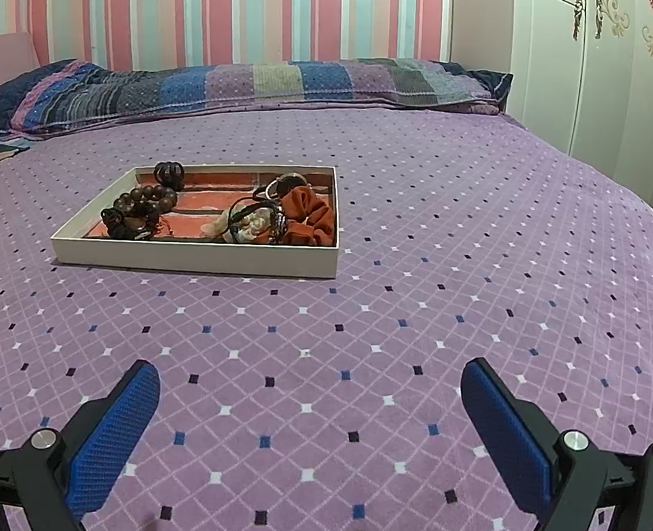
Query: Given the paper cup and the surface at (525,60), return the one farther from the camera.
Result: I can't spot any paper cup.
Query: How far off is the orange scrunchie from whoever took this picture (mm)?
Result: 405 mm
